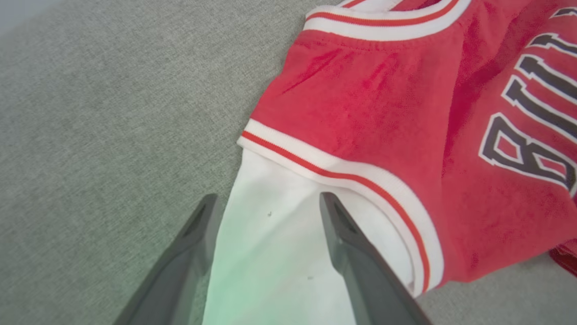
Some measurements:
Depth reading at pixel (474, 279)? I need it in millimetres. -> Roughly 149 mm
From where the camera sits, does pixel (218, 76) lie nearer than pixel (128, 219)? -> No
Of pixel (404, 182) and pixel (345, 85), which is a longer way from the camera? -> Pixel (345, 85)
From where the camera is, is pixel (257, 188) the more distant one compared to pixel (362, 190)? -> Yes
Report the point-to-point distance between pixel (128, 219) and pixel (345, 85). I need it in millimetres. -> Roughly 154 mm
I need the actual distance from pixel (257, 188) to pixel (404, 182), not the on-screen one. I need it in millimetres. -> Roughly 82 mm
